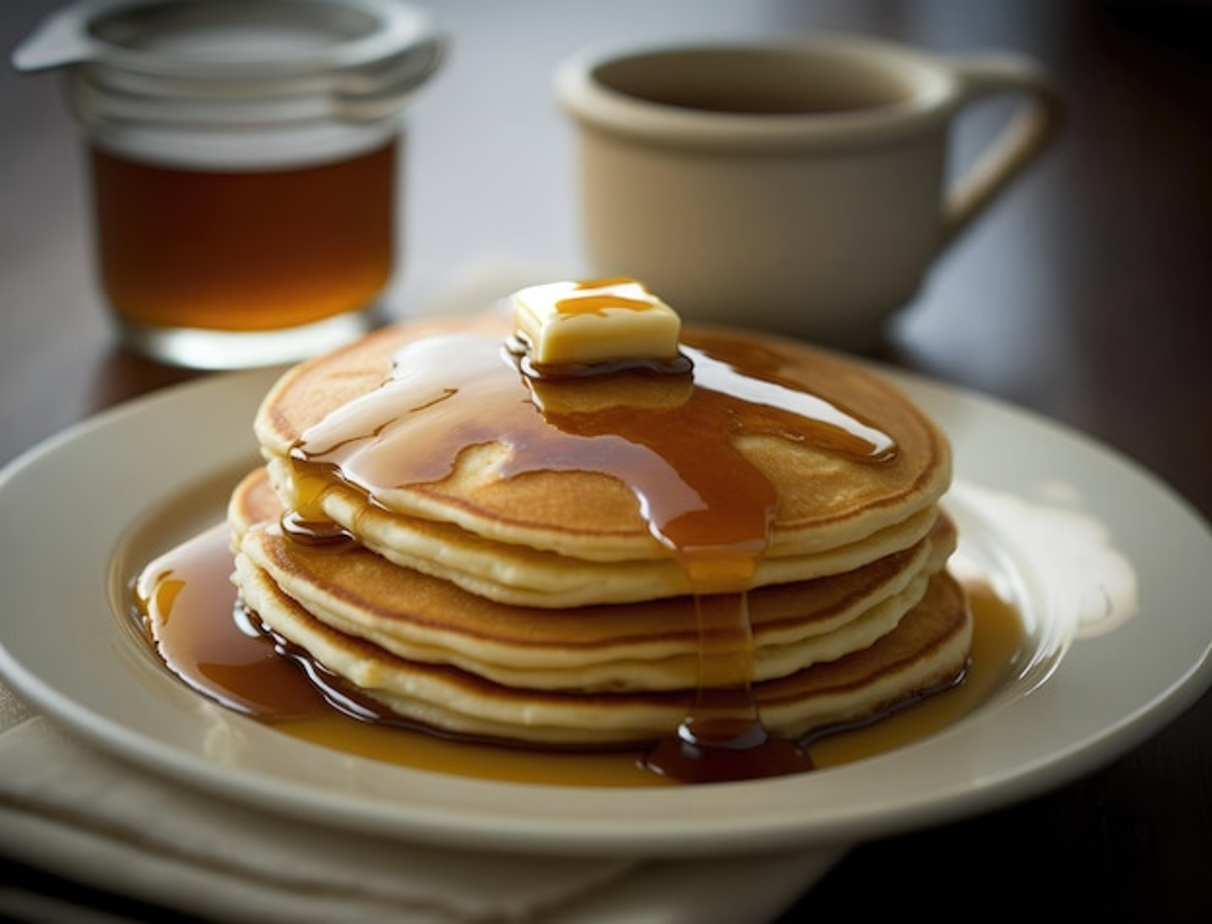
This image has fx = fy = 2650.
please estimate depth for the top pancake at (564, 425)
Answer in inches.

About 17.7 inches

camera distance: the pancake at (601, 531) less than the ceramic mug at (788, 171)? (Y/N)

Y

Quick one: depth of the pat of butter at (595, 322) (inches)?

About 18.2 inches

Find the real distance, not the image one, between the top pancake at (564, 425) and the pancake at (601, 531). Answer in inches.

About 1.3 inches

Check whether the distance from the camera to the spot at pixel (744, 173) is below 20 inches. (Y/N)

N

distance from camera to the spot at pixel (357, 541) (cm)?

About 45.5 centimeters

